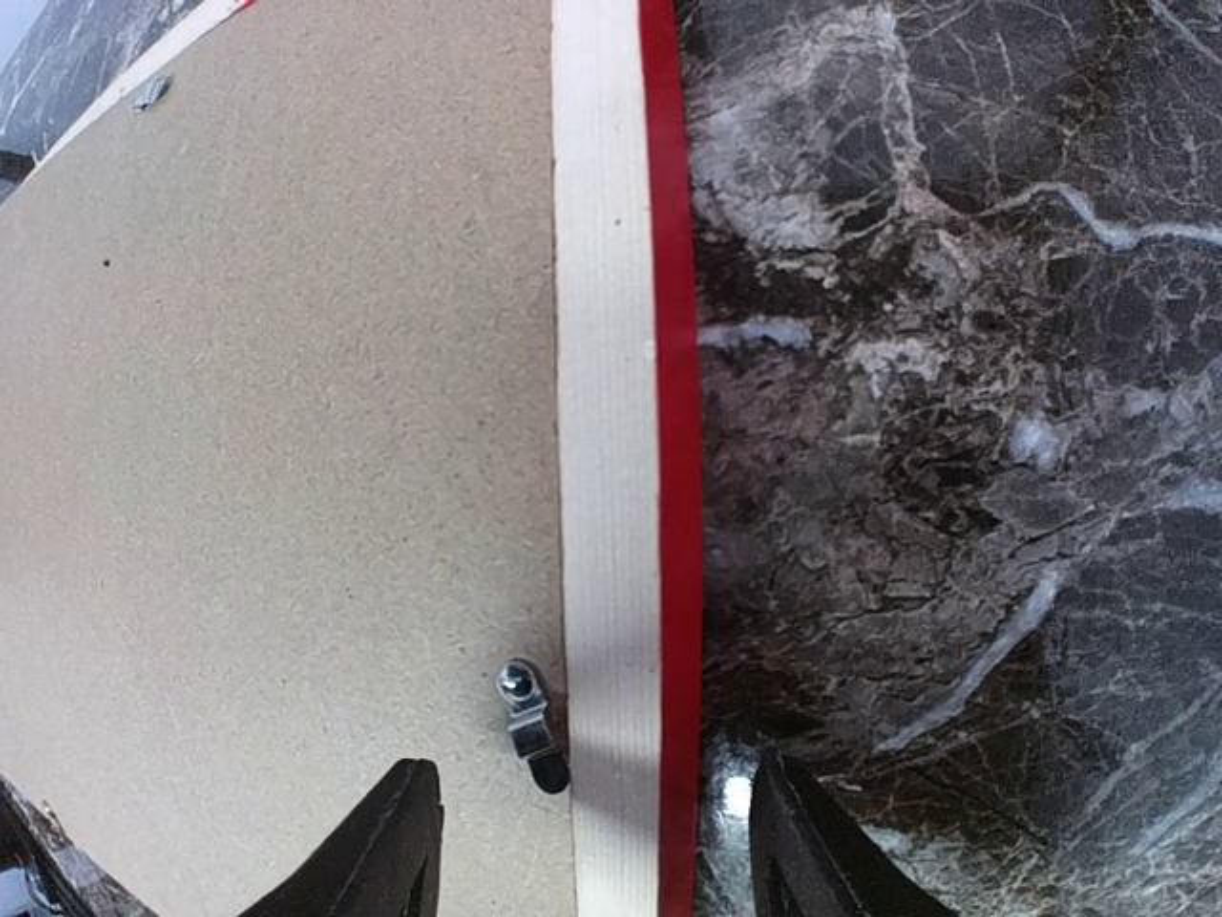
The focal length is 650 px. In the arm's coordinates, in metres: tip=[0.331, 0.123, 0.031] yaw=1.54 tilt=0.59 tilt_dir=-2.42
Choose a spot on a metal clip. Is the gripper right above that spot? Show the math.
Metal clip: pixel (520, 682)
Where the gripper would land: (627, 758)
Error right in the picture ≈ -0.021 m
Error up in the picture ≈ 0.011 m
Picture right, in the arm's axes = (cos(yaw), sin(yaw)) = (cos(1.54), sin(1.54)) = (0.031, 1.000)
Picture up, in the arm's axes = (-sin(yaw), cos(yaw)) = (-1.000, 0.031)
Move = error right × picture right + error up × picture up = -0.021 × (0.031, 1.000) + 0.011 × (-1.000, 0.031) = (-0.012, -0.021) m
New position = tip + move = (0.331, 0.123) + (-0.012, -0.021) = (0.319, 0.102) m
Length of the move = √((-0.012)² + (-0.021)²) = 0.024 m
Lined up (within 0.02 m)? 0.024 ≥ 0.02, so no
